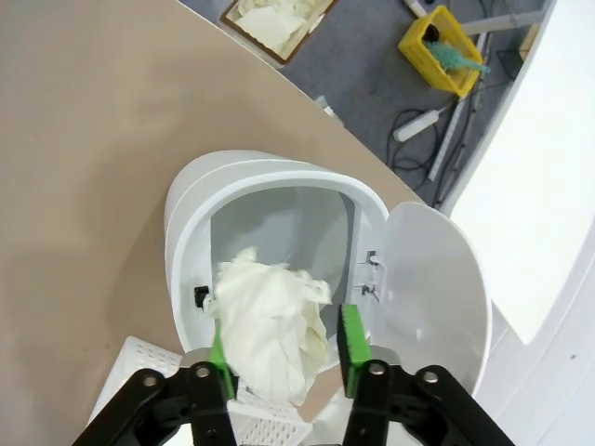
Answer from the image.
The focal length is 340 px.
What is the distance between the white bin located at column 186, row 231 and the point at column 461, row 17, measured point to point?
A) 74.6 in B) 134.2 in
-> A
I want to know how far the point at column 565, row 150 is from the point at column 72, row 267.
A) 14.9 in B) 31.9 in
-> B
does the camera sit more than 5.3 in from the point at column 33, row 69
A) No B) Yes
-> B
How far away does the white bin located at column 186, row 231 sit from the point where this was shot?
A) 16.2 in B) 9.6 in C) 5.8 in
-> C
Tell which is farther away: the point at column 461, row 17 or the point at column 72, row 267.
A) the point at column 461, row 17 B) the point at column 72, row 267
-> A
What's the camera depth reading for the point at column 565, row 150?
A) 5.8 in B) 20.3 in C) 10.8 in D) 38.0 in
-> B
